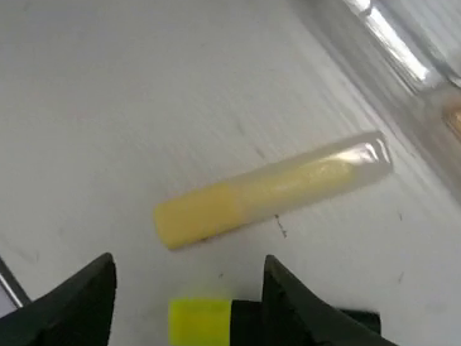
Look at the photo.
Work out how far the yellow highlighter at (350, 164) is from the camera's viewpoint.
24.1 centimetres
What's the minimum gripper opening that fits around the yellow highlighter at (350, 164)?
2.3 centimetres
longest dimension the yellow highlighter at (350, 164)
11.8 centimetres
